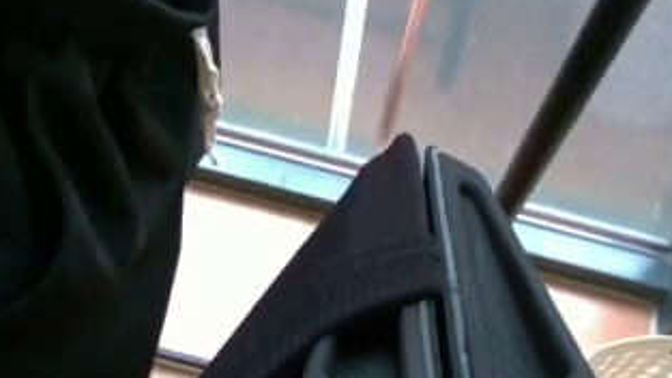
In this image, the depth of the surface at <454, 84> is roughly 113.4 cm.
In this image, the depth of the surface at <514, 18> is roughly 97.6 cm.
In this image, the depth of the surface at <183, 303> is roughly 127.0 cm.
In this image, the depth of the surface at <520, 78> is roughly 107.5 cm.
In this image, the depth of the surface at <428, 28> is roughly 104.3 cm.
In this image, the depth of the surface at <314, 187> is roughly 136.7 cm.
